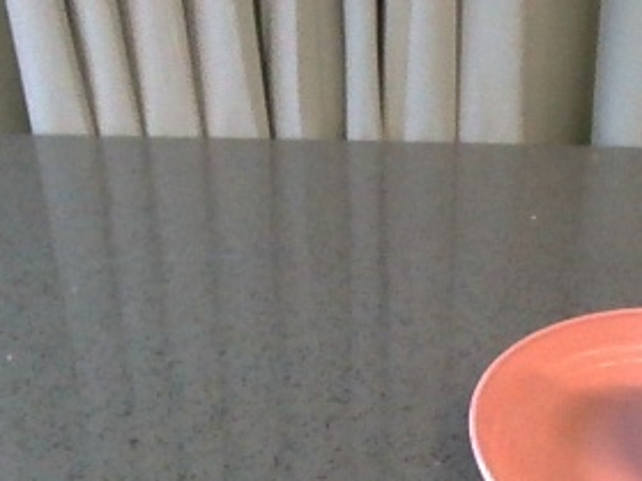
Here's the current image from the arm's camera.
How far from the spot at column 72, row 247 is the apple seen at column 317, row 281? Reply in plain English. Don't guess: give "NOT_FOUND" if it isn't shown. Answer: NOT_FOUND
